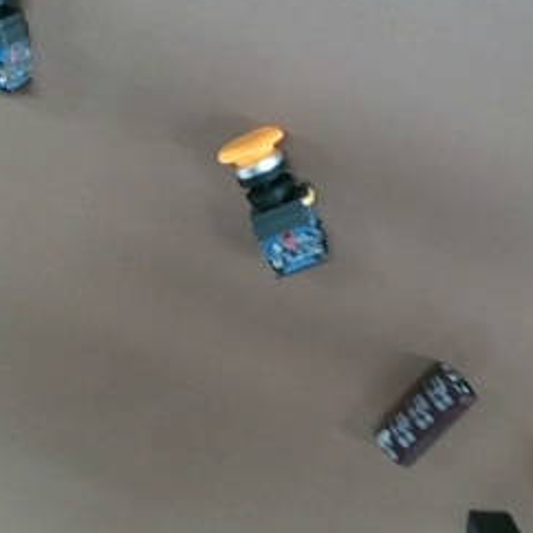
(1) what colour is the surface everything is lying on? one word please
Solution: grey
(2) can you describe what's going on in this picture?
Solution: a few electrical parts are spread out on a plain, flat surface. a push button with a mushroom-shaped cap and a blue base lies near the middle, and a dark cylinder with pale printing is at the lower right. parts of other objects show at the top left and bottom right edges.
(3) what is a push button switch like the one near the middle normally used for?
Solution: it's pressed by hand to control a machine or an electrical circuit.
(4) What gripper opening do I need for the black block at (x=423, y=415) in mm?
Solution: 32 mm
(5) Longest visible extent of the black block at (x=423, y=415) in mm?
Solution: 67 mm
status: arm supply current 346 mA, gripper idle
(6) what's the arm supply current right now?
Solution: the arm supply current is 346 mA.
